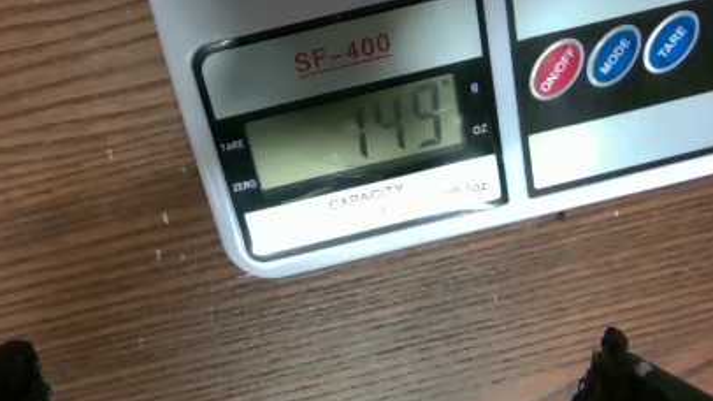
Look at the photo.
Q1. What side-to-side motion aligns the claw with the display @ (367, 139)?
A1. It comes to 1.1 cm right.

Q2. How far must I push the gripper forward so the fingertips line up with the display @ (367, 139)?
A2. Approx. 5.9 cm.

